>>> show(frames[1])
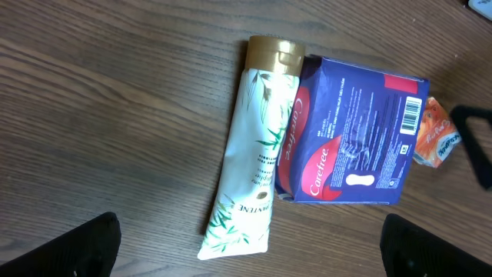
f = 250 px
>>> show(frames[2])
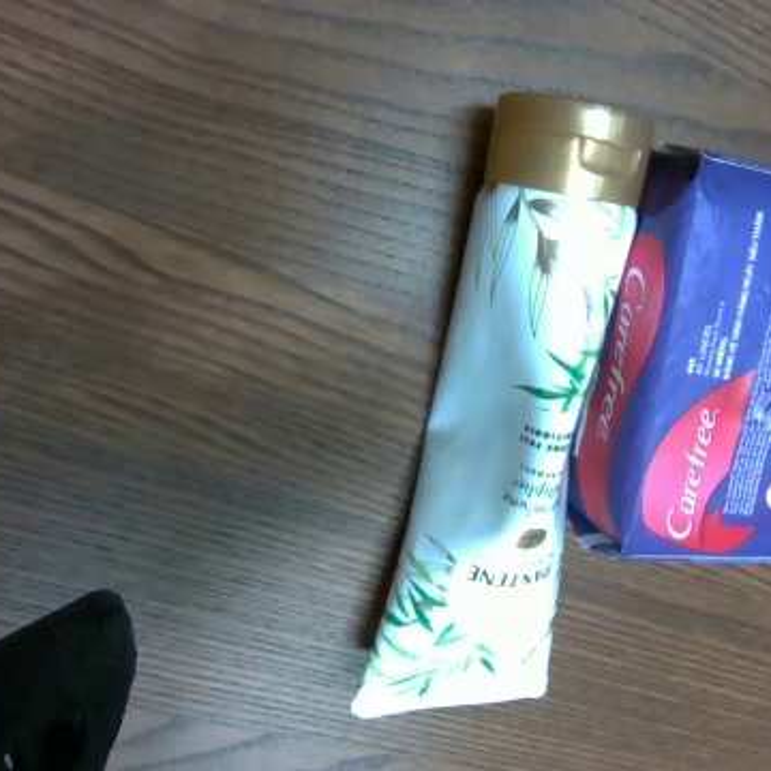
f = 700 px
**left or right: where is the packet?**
right

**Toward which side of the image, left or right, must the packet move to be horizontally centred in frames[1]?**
left

